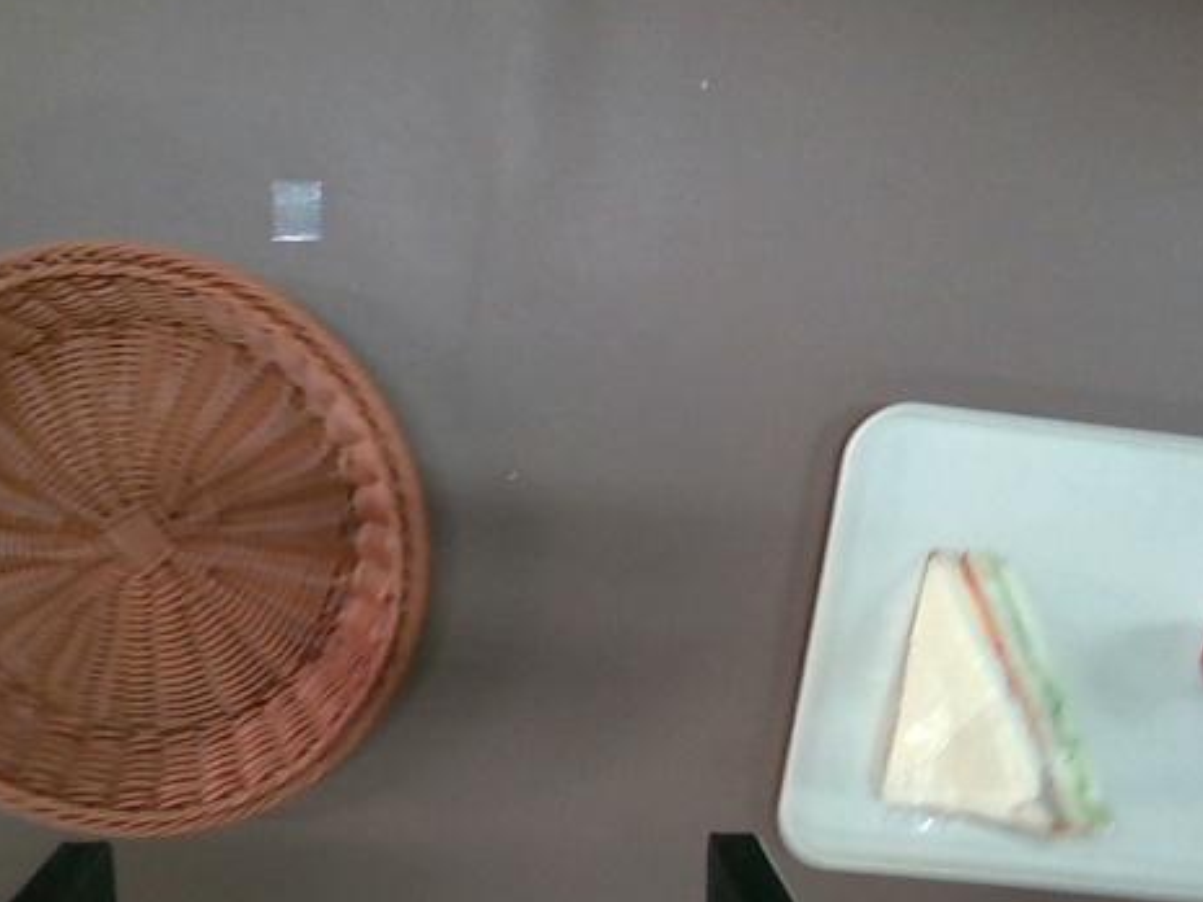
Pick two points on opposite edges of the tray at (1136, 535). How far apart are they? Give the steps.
Physical size ~ 26.8 cm
Edges: (1037, 885), (1083, 426)
Size in pixels = sqrt((1083 - 1037)**2 + (885 - 426)**2) = 461 px
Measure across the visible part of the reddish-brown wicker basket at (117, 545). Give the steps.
Physical size ~ 29.1 cm
Edges: (119, 242), (119, 833)
Size in pixels = 833 - 242 = 591 px
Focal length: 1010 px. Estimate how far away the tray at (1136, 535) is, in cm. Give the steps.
Depth = focal length * physical size / size in pixels = 1010 * 26.8 / 461 = 58.7 cm
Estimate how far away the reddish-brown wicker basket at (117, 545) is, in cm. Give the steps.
Depth = focal length * physical size / size in pixels = 1010 * 29.1 / 591 = 49.7 cm
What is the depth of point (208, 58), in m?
0.500
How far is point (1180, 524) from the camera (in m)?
0.548
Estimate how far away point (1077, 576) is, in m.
0.551
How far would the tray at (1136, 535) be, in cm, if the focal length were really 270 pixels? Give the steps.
Depth = focal length * physical size / size in pixels = 270 * 26.8 / 461 = 15.7 cm
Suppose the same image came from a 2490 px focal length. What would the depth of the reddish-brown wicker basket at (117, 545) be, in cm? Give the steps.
Depth = focal length * physical size / size in pixels = 2490 * 29.1 / 591 = 122.6 cm
